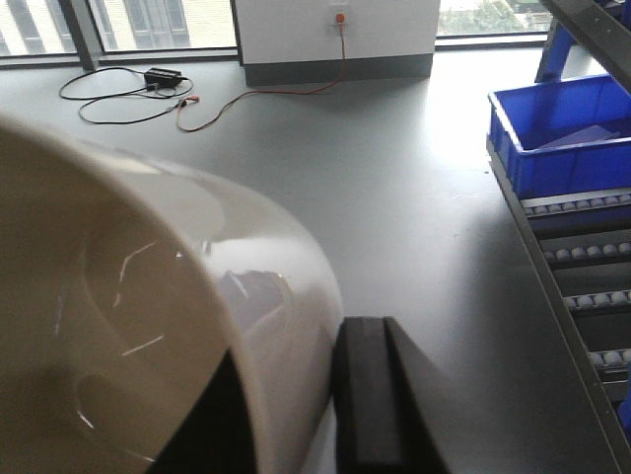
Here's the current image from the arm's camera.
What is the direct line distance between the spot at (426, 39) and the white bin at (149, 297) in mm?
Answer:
2306 mm
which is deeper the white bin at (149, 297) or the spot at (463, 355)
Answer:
The spot at (463, 355)
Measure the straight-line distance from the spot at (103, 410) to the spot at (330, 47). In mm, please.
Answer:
2262 mm
